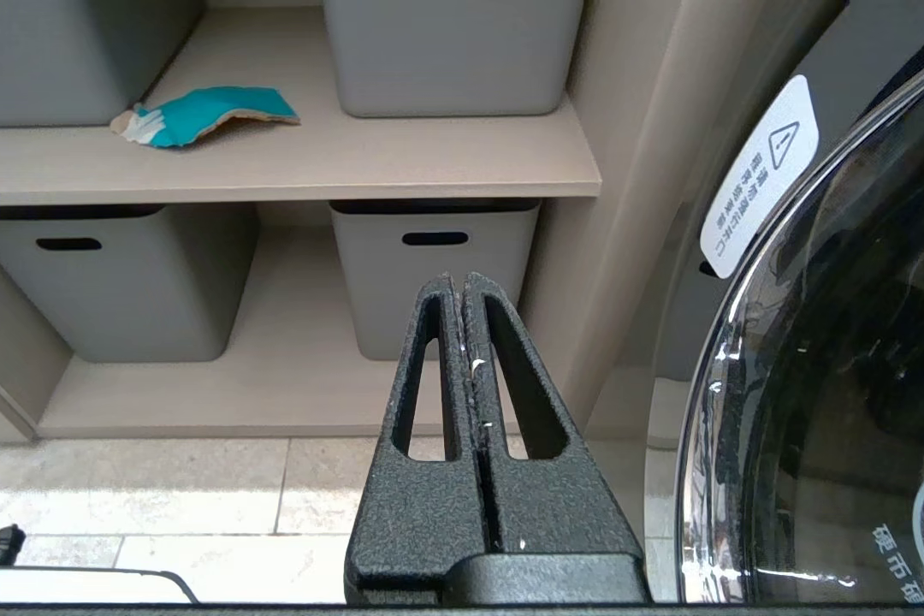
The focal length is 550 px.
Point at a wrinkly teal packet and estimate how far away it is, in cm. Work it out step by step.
Pixel: (169, 125)
Edges: (115, 131), (283, 99)
Apparent size = √((283 - 115)² + (131 - 99)²) = 171 px
Real size ≈ 17.7 cm
Depth = focal length × real size / apparent size = 550 × 17.7 / 171 = 56.9 cm
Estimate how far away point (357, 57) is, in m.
0.523
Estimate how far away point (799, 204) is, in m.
0.232
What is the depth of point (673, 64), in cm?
36.5
